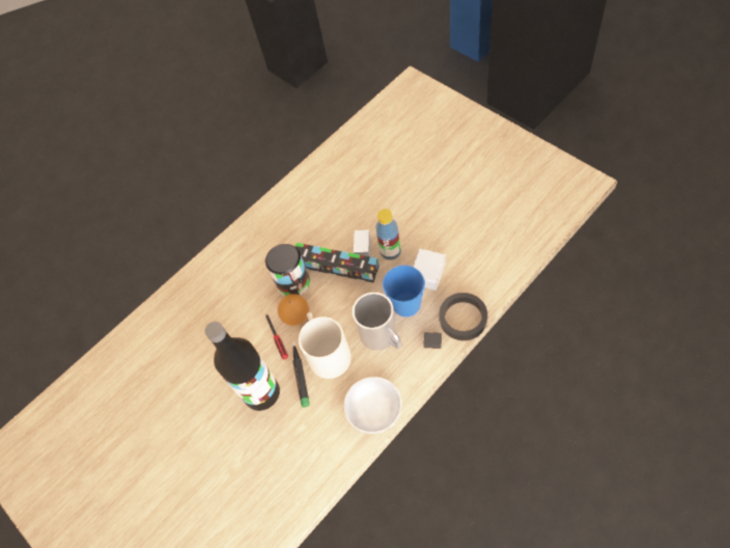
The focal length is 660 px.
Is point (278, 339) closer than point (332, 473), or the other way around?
point (332, 473)

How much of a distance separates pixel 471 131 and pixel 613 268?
93.0cm

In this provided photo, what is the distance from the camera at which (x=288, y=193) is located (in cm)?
156.4

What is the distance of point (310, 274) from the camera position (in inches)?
56.89

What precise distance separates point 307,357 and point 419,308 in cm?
26.5

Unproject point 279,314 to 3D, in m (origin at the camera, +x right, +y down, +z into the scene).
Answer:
(-0.177, 0.084, 1.354)

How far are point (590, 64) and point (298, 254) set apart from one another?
72.42 inches

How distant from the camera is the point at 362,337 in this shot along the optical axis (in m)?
1.310

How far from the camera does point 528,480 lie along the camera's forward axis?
1926 millimetres

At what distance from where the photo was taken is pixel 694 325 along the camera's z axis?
2.098m

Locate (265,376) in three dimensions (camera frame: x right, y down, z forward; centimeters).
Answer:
(-18.4, 19.0, 122.2)

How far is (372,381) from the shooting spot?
50.49 inches

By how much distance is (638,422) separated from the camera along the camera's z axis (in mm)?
1969

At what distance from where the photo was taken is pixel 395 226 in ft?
4.443

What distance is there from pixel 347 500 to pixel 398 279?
2.981 ft

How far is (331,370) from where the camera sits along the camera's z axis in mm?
1282

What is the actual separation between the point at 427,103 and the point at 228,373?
88.4 cm

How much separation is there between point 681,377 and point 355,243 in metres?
1.224

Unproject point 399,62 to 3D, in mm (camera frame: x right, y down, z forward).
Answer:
(150, -913, 2841)
